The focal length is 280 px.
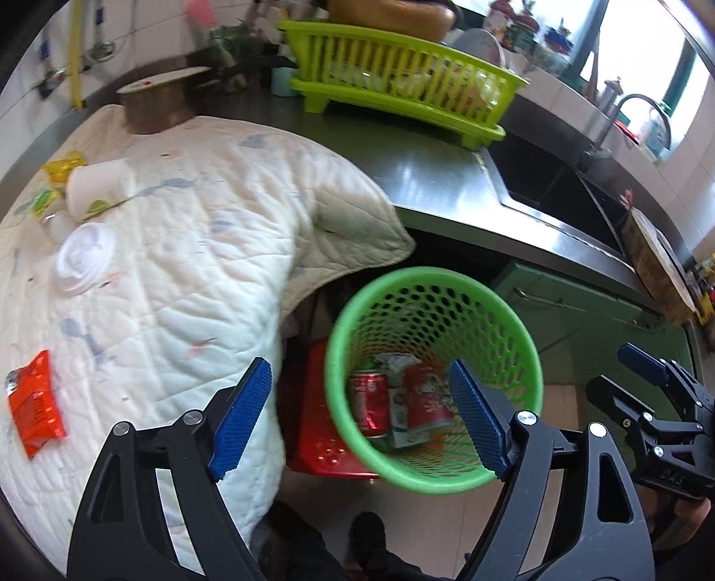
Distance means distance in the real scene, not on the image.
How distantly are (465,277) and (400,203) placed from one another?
0.131 metres

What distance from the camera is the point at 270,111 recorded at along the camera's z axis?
0.403 m

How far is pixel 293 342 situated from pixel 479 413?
650 millimetres

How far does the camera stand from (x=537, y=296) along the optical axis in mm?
427

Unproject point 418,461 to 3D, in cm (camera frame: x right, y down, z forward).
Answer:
(8.5, 24.9, 33.9)

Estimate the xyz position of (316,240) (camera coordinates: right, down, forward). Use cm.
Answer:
(-6.3, -7.0, 38.7)

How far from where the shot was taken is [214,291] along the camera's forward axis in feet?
0.663

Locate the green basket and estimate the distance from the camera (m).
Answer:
(340,322), 0.286 m

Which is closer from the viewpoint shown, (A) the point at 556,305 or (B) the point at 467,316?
(B) the point at 467,316

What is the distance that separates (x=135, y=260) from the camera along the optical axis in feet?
0.660

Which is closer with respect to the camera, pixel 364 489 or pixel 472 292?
pixel 472 292

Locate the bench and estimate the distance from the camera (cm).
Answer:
(429, 179), 35.6 cm

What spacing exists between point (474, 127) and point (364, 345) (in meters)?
0.408

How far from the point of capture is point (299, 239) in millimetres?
307

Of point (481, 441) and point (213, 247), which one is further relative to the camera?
point (213, 247)

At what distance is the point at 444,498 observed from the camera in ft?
2.466

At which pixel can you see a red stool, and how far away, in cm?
(313, 452), 41.3 cm

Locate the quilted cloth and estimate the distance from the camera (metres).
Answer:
[188, 250], 0.215 metres

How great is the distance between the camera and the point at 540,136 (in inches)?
23.16

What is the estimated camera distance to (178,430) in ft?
0.201

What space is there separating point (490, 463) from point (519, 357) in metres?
0.313
